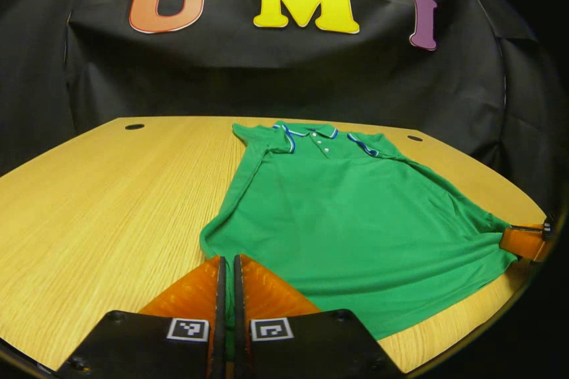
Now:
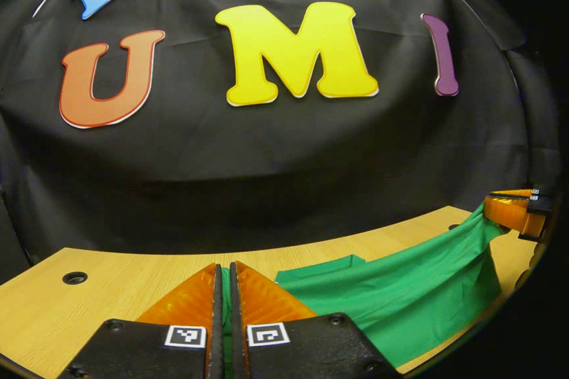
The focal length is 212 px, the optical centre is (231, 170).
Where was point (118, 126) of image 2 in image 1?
[176, 32]
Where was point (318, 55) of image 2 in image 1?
[319, 4]
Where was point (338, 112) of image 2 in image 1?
[327, 39]
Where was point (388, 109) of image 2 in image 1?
[364, 43]
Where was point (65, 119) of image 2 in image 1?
[134, 27]
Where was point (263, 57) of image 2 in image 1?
[281, 0]
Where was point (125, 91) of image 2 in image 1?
[183, 12]
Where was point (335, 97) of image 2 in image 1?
[327, 30]
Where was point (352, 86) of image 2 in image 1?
[339, 25]
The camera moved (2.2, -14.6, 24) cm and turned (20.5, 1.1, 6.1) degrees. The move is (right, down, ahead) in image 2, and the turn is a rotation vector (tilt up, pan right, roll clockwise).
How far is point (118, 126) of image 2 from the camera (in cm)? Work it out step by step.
Same point in image 1: (176, 32)
Lens distortion: too large to triangulate
Estimated depth ≈ 39.1 cm
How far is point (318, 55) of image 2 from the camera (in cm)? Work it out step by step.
Same point in image 1: (319, 4)
Lens distortion: too large to triangulate
Estimated depth ≈ 35.7 cm
